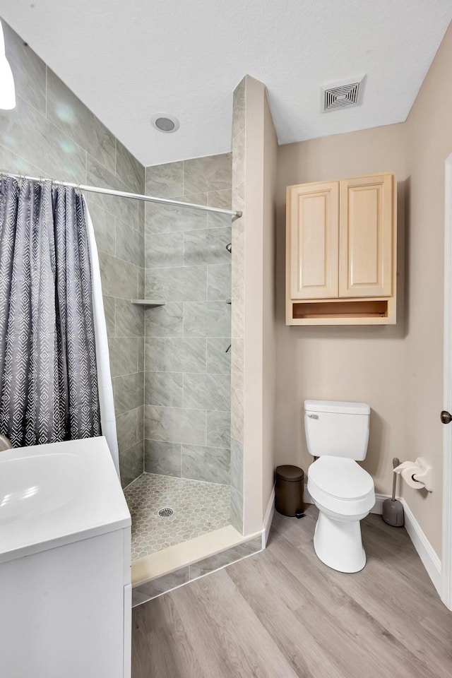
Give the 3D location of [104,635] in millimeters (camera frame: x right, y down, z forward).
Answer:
(-275, 670, 685)

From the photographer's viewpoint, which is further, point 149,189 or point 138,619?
point 149,189

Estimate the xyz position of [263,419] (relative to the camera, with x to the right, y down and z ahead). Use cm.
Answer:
(21, 47, 176)

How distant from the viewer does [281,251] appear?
2242 mm

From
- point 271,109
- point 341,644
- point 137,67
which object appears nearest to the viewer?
point 341,644

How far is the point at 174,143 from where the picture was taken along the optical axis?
2.27 metres

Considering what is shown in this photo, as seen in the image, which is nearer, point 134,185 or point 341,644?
point 341,644

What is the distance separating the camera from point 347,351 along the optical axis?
213 cm

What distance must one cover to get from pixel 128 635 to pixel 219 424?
1722mm

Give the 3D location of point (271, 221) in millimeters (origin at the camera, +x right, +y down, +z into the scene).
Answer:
(301, -776, 2004)

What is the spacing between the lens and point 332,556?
1626 mm

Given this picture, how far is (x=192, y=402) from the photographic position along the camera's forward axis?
249 cm

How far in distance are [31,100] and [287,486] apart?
2.66m

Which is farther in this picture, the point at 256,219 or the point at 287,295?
the point at 287,295

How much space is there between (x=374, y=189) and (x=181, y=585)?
241 cm

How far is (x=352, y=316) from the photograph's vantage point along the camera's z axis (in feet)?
6.83

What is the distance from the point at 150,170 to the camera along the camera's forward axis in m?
2.60

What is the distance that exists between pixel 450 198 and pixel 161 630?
7.46 feet

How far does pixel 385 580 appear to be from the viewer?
1.53m

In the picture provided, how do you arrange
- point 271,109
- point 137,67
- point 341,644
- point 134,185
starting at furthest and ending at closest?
point 134,185, point 271,109, point 137,67, point 341,644

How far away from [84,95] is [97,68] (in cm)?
26

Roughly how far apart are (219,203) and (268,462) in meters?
1.95

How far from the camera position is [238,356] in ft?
5.60
